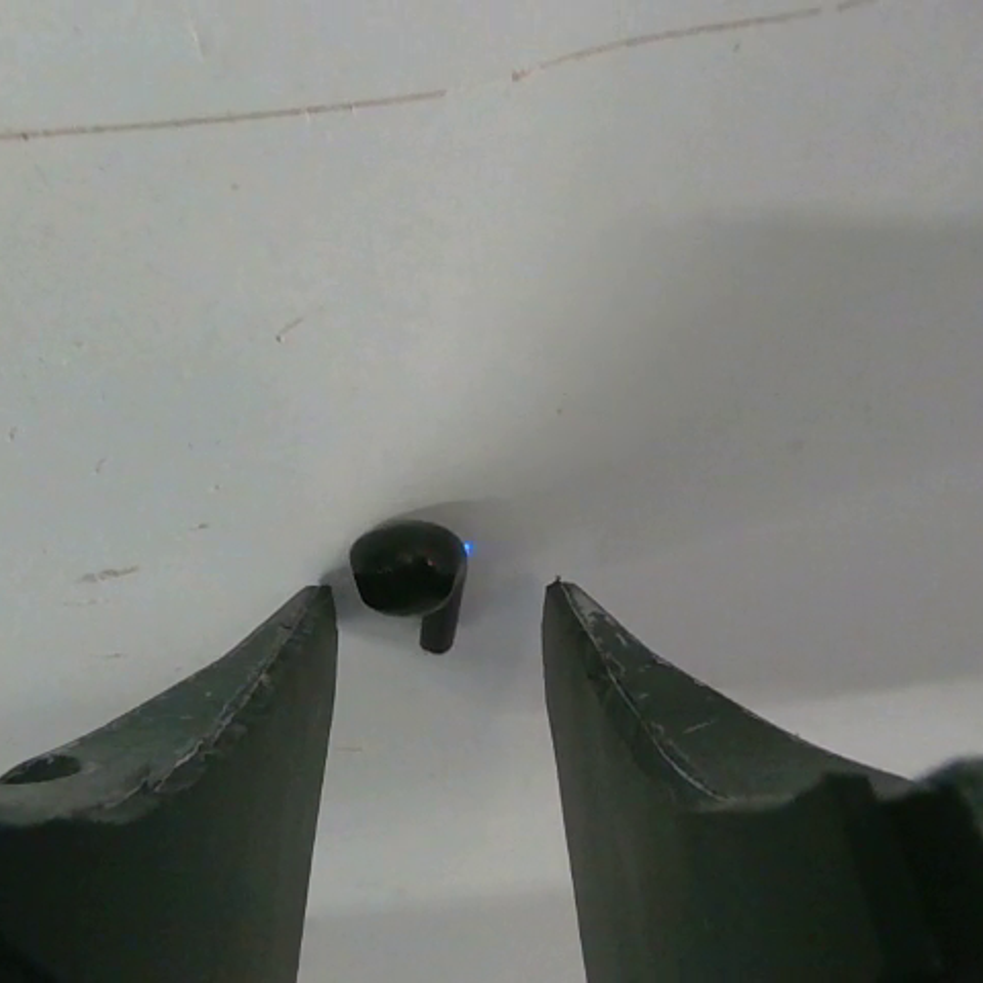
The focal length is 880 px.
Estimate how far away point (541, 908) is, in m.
0.228
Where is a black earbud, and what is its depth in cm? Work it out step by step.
Location: (410, 553)
Opposite edges: (357, 586), (461, 586)
Size in the image = 461 - 357 = 104 px
True size: about 1.7 cm
Distance from the camera = focal length * true size / size in the image = 880 * 1.7 / 104 = 14.4 cm
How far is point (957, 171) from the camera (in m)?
0.121
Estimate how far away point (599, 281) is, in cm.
12.3
